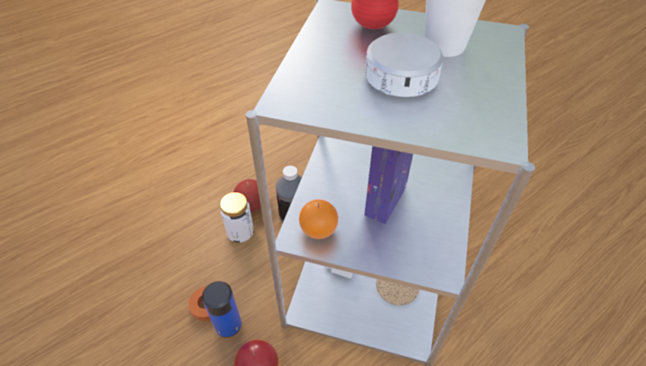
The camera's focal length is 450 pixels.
> Can you tell if the can near (222, 309) is closer to the camera than the jar near (237, 217)? Yes or no?
Yes
> Between the can near (222, 309) and the jar near (237, 217), what's the distance, in cm? Reply in plain English.
The can near (222, 309) and the jar near (237, 217) are 22.1 centimetres apart.
> Estimate the distance between the camera and the spot at (218, 181). In cm, please. Reply in plain English.
The camera's distance to the spot at (218, 181) comes out to 113.9 centimetres.
> Who is nearer to the camera, the spot at (266, 131) or the spot at (414, 361)? Reply in plain English.
Of the spot at (266, 131) and the spot at (414, 361), nearest the camera position is the spot at (414, 361).
> how far away is the spot at (464, 44) from the camera in this shot
In cm, please. Reply in plain English.
The photo places the spot at (464, 44) at a depth of 54.5 centimetres.
> camera to the spot at (178, 201) distance pls
In cm, please. Reply in plain English.
The distance from the camera to the spot at (178, 201) is 109.6 centimetres.
> What's the z-distance of the spot at (97, 179) from the camera, in cm? Reply in plain English.
In camera coordinates, the spot at (97, 179) has a depth of 114.4 centimetres.
> Kindly provide the distance between the spot at (97, 179) and the spot at (427, 351). In cm, please. Reply in plain English.
The segment joining the spot at (97, 179) and the spot at (427, 351) has a length of 89.2 centimetres.
